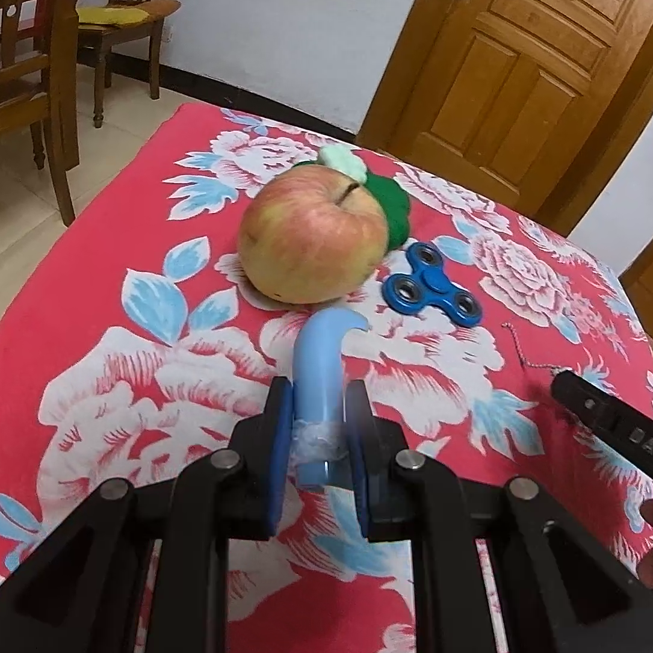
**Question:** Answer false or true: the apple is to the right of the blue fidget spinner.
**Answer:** false

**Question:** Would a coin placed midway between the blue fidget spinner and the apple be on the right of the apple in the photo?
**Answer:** yes

